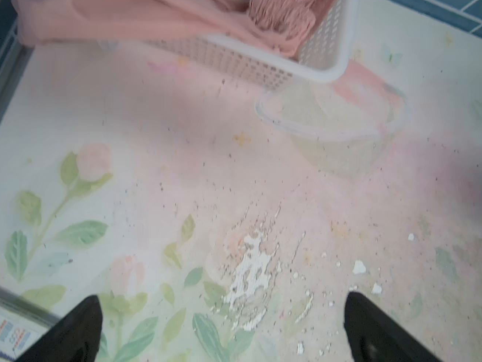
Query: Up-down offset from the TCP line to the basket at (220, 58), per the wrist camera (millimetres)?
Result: up by 55 mm
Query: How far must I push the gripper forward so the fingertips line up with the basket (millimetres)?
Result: roughly 272 mm
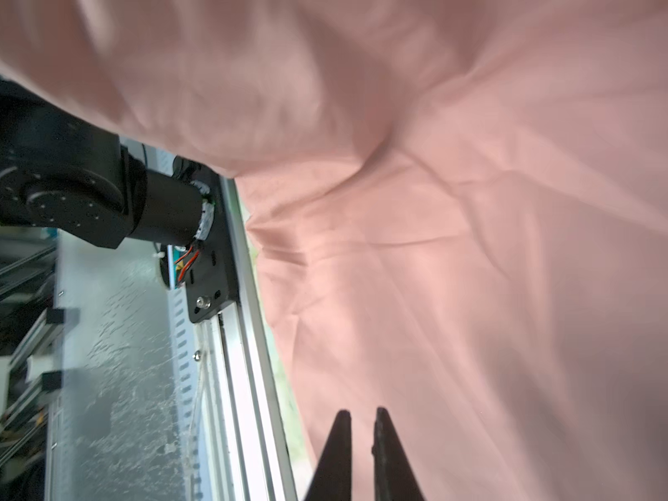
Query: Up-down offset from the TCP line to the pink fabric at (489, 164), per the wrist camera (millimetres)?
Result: up by 62 mm
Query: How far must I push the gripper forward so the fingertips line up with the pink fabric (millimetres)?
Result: roughly 95 mm
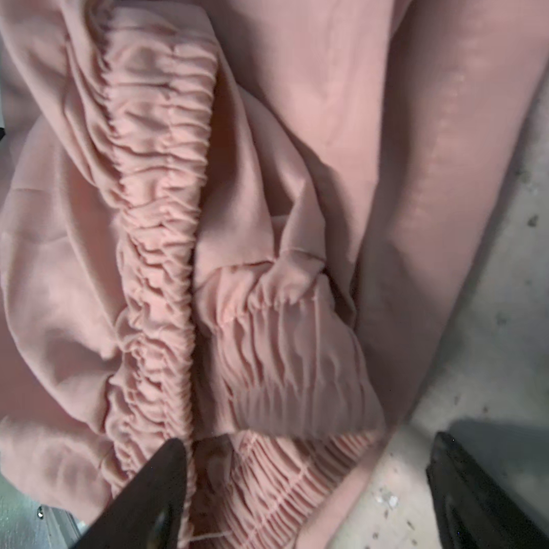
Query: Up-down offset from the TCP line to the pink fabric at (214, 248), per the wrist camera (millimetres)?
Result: up by 45 mm
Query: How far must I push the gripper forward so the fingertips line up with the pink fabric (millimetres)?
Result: roughly 26 mm
